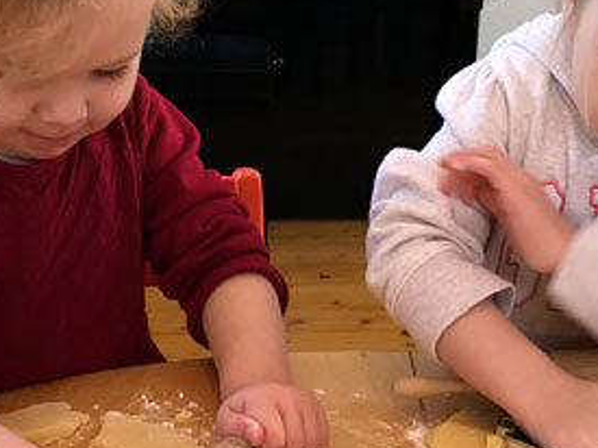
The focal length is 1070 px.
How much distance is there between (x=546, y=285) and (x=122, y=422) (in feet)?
1.35

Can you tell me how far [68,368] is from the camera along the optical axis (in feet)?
3.47

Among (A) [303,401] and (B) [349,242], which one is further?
(B) [349,242]

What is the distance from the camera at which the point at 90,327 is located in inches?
41.6

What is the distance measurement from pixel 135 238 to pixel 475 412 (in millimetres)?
375

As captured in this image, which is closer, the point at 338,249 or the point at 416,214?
the point at 416,214

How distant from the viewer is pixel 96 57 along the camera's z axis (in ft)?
2.52

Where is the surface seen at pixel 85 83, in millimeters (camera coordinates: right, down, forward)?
(-155, -102, 783)

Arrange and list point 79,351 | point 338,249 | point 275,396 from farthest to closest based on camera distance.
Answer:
point 338,249 > point 79,351 > point 275,396

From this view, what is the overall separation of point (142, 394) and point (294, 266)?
6.03ft

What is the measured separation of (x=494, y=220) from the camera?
38.4 inches

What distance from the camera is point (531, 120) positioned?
97cm

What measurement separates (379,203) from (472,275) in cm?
11

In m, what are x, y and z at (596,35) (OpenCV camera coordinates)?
(0.23, -0.14, 0.81)

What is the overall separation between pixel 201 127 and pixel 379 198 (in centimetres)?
197

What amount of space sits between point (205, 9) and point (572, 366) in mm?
1975

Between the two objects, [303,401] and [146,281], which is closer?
[303,401]

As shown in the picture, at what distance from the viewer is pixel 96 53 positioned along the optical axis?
764 millimetres

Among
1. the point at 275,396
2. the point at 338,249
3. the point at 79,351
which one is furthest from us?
the point at 338,249

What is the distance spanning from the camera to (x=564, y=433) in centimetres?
80

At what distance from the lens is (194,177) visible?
1.05 metres

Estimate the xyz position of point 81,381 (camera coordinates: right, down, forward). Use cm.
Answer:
(-18, 13, 91)

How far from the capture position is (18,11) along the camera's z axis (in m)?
0.74
